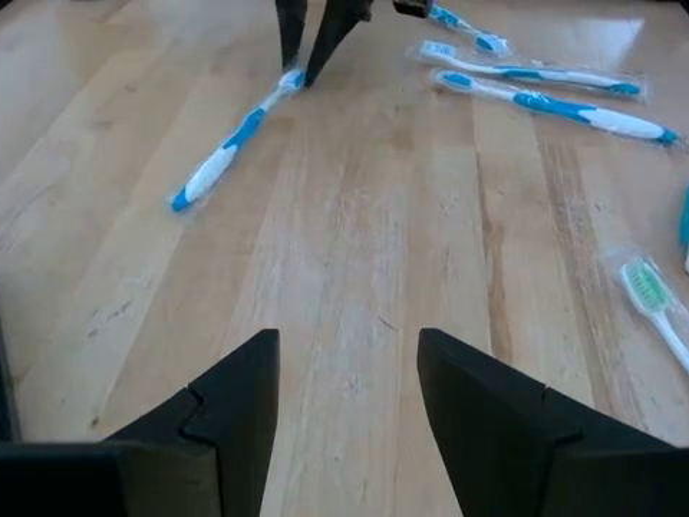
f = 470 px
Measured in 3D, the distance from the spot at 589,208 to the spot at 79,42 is 465 mm.
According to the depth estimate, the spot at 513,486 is 69 mm from the camera.
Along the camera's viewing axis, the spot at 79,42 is 427 mm out.
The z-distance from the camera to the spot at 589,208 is 321 mm.
